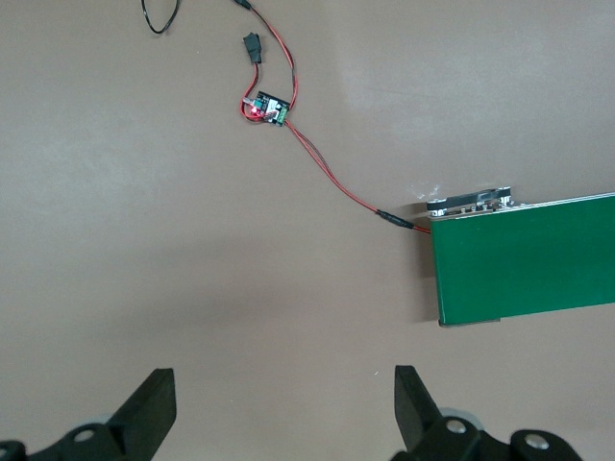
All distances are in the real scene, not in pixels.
The segment joining the point at <302, 411> and the point at <219, 311> has a length of 221 mm.
The point at <5, 253> lies at roughly 595 mm from the camera.
Relative to the camera, the point at <399, 253> sits at a depth of 571 mm.
Looking at the point at <264, 42> and the point at <519, 390>, the one further back is the point at <519, 390>.
The estimated depth of the point at <219, 311> from the camera is 599 mm.
